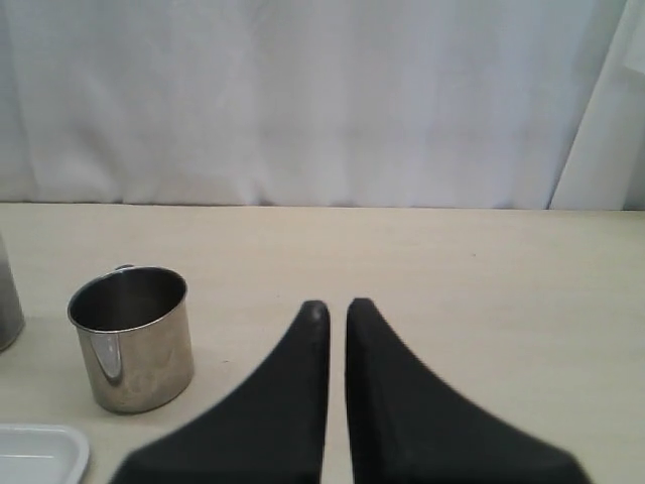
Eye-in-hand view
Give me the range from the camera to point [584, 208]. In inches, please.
28.9 inches
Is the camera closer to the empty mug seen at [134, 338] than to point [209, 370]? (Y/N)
Y
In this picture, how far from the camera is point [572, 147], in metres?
0.686 metres
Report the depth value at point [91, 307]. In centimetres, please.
38.5 centimetres
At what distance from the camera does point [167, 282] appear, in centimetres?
40.7 centimetres
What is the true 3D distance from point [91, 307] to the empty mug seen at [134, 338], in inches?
2.4 inches
